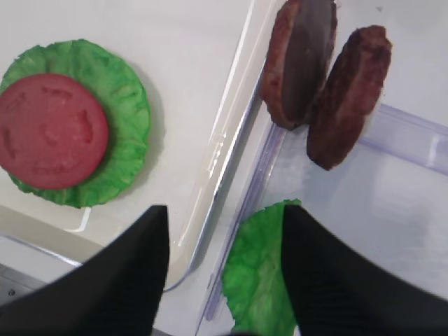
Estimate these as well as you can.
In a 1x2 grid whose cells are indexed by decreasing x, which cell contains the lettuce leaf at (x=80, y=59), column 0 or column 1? Column 1
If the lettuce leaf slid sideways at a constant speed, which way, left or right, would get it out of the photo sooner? Left
